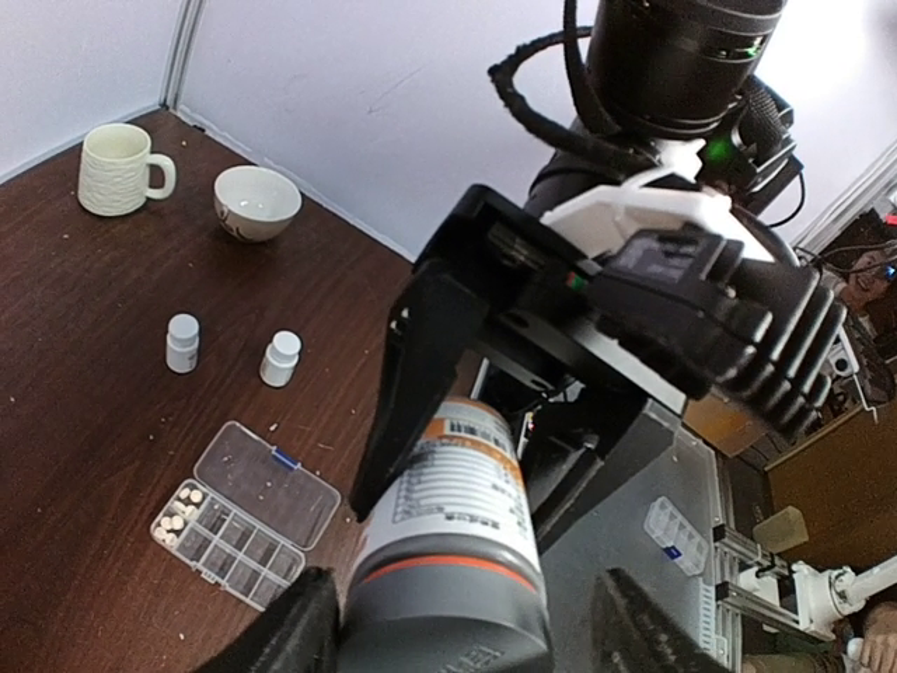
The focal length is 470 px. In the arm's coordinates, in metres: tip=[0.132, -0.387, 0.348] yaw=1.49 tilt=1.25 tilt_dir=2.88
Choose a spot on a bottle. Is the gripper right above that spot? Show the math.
Bottle: pixel (285, 349)
Spot straight below the gripper: (466, 595)
Error right in the image ≈ -0.053 m
Error up in the image ≈ 0.279 m
Image right, in the arm's axes = (cos(yaw), sin(yaw)) = (cos(1.49), sin(1.49)) = (0.081, 0.997)
Image up, in the arm's axes = (-sin(yaw), cos(yaw)) = (-0.997, 0.081)
Move = error right × image right + error up × image up = -0.053 × (0.081, 0.997) + 0.279 × (-0.997, 0.081) = (-0.282, -0.030) m
Goal = tip + move = (0.132, -0.387) + (-0.282, -0.030) = (-0.150, -0.417) m
Length of the move = √((-0.282)² + (-0.030)²) = 0.284 m
Lined up (within 0.02 m)? 0.284 ≥ 0.02, so no
